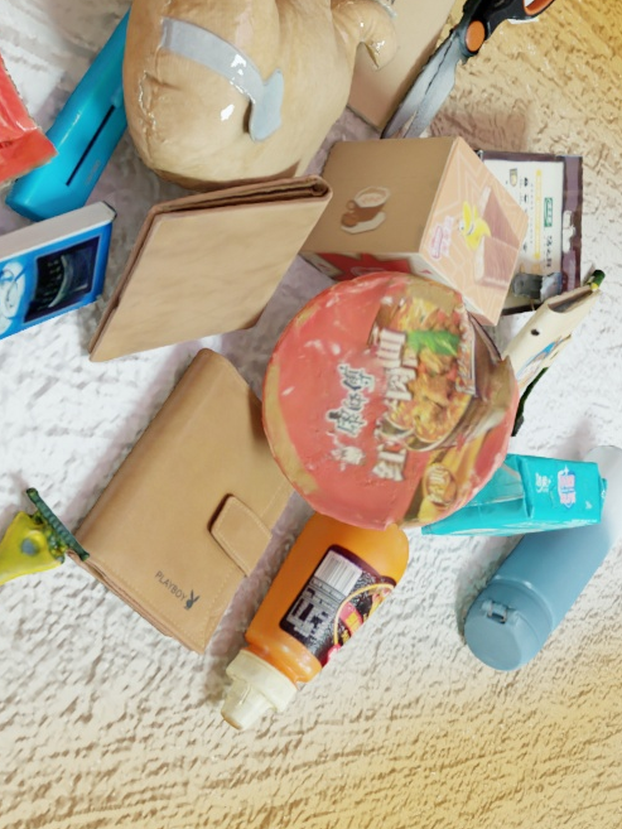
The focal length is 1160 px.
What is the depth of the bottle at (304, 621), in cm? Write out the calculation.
Opposite edges: (366, 530), (242, 730)
Actual span: about 13.8 cm
Apparent span = sqrt((366 - 242)^2 + (730 - 530)^2) = 235 px
Distance from the camera = focal length * actual span / apparent span = 1160 * 13.8 / 235 = 68.1 cm
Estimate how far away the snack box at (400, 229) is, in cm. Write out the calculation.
Opposite edges: (320, 175), (525, 236)
Actual span: about 12.9 cm
Apparent span = sqrt((525 - 320)^2 + (236 - 175)^2) = 214 px
Distance from the camera = focal length * actual span / apparent span = 1160 * 12.9 / 214 = 69.9 cm
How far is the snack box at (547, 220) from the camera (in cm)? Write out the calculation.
Opposite edges: (507, 151), (533, 311)
Actual span: about 11.4 cm
Apparent span = sqrt((533 - 507)^2 + (311 - 151)^2) = 162 px
Distance from the camera = focal length * actual span / apparent span = 1160 * 11.4 / 162 = 81.6 cm
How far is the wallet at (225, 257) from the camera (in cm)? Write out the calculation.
Opposite edges: (90, 358), (327, 183)
Actual span: about 14.7 cm
Apparent span = sqrt((327 - 90)^2 + (358 - 183)^2) = 295 px
Distance from the camera = focal length * actual span / apparent span = 1160 * 14.7 / 295 = 57.8 cm
